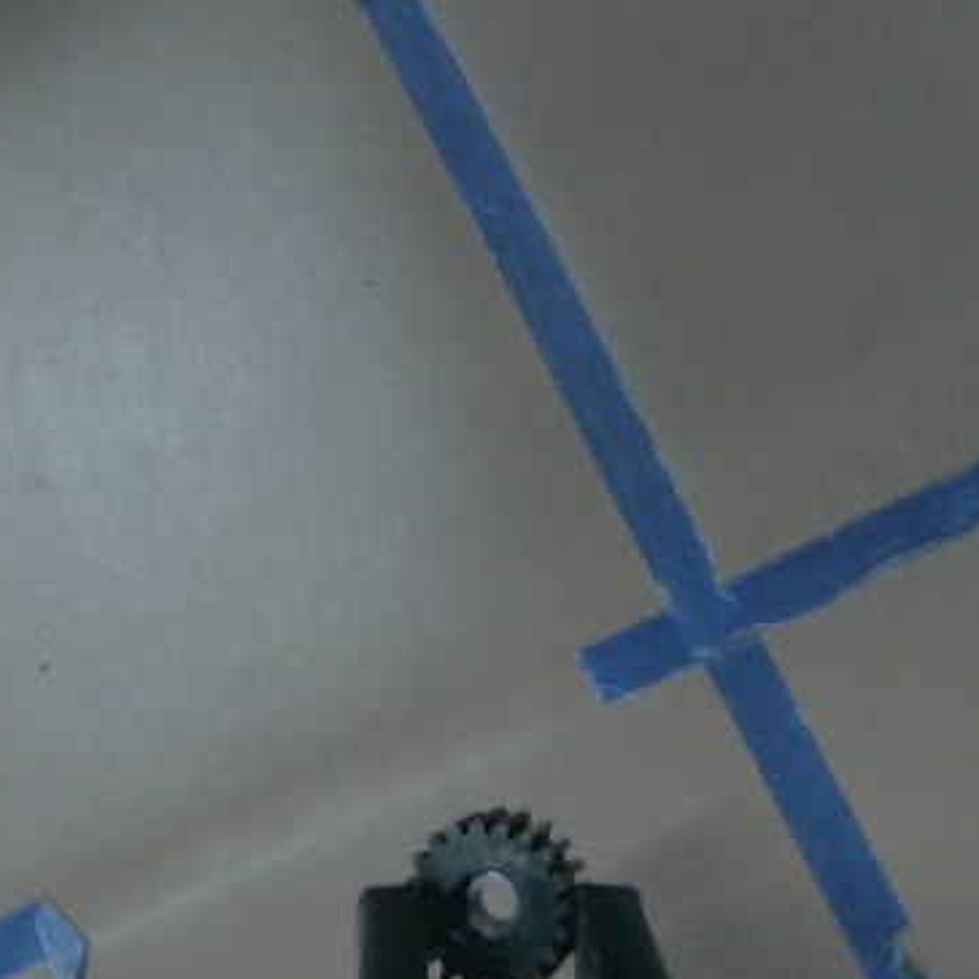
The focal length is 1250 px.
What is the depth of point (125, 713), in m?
0.220
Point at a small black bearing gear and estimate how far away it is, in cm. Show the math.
Pixel: (494, 872)
Edge pixels: (427, 903), (575, 903)
Size in the image = 575 - 427 = 148 px
Real size: about 1.8 cm
Distance = focal length * real size / size in the image = 1250 * 1.8 / 148 = 15.2 cm
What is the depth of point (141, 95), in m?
0.226
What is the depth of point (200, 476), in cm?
21.9
